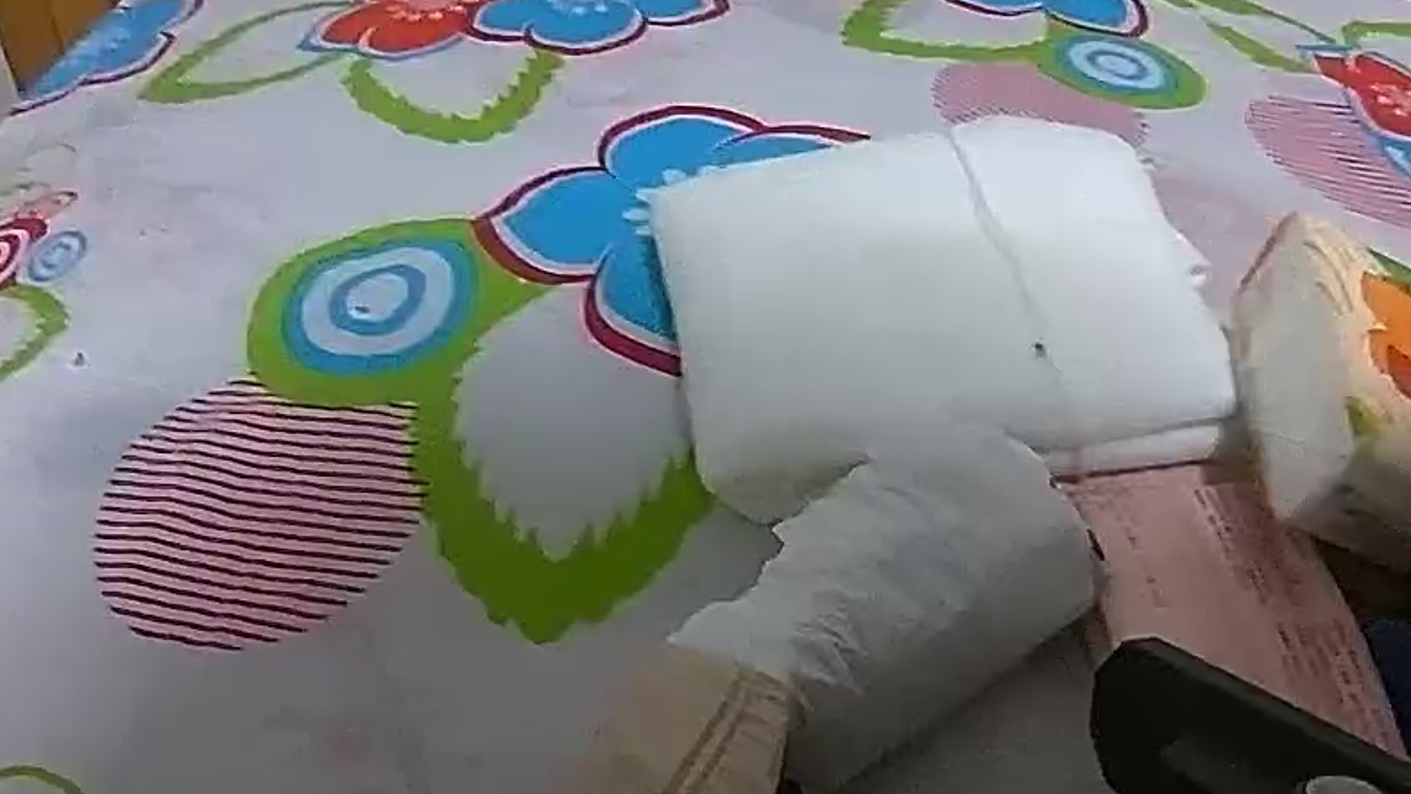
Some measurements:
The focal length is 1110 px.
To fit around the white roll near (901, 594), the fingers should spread 30 millimetres.
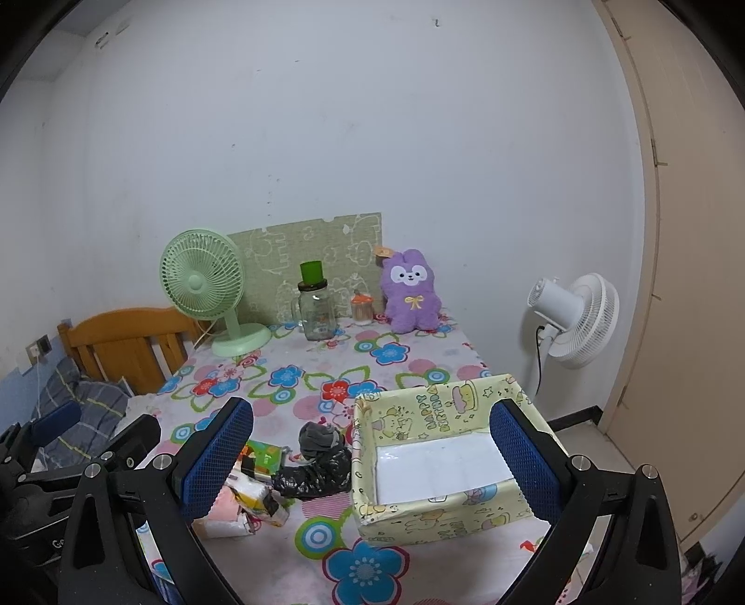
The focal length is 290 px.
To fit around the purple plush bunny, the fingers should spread 120 millimetres.
